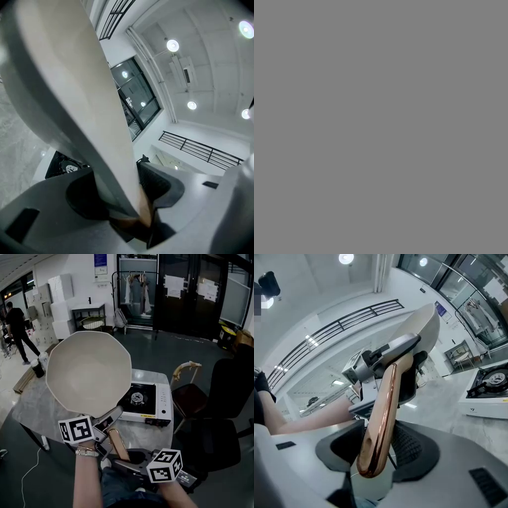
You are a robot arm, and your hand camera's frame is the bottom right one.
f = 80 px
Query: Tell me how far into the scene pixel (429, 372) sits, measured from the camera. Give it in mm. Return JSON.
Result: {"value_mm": 3073}
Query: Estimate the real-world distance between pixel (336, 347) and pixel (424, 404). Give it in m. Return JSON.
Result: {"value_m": 2.318}
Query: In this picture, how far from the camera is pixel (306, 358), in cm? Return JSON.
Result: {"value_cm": 174.4}
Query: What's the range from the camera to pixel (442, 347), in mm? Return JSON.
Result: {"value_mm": 2280}
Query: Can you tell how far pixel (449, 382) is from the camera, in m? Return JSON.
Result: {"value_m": 0.543}
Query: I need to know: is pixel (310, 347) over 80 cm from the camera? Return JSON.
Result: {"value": true}
